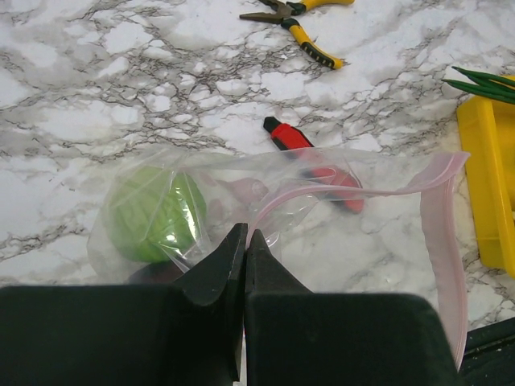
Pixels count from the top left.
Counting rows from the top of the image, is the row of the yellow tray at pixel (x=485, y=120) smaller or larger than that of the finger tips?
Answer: Smaller
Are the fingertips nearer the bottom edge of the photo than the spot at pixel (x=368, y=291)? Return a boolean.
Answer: False
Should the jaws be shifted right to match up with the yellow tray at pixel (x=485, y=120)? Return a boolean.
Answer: True
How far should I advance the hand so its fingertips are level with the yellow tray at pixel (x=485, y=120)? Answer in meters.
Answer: 0.227
